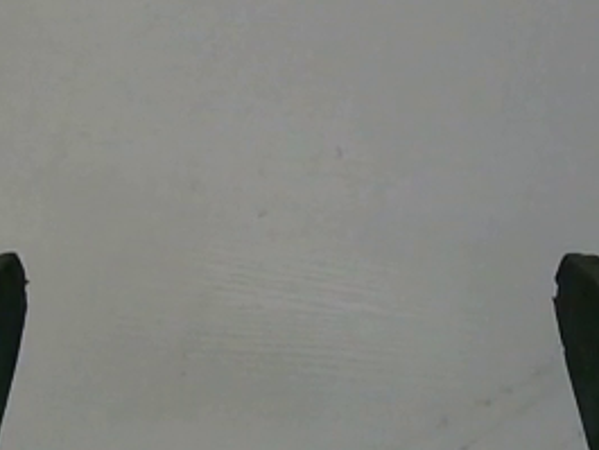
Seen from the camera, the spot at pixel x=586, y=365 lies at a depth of 0.14 m.
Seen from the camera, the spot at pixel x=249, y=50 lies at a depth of 0.48 m.
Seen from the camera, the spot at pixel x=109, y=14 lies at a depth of 0.48 m.
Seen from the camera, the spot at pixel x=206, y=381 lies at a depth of 0.44 m.
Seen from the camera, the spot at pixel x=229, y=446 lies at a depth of 0.43 m.
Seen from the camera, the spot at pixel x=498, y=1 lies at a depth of 0.50 m.
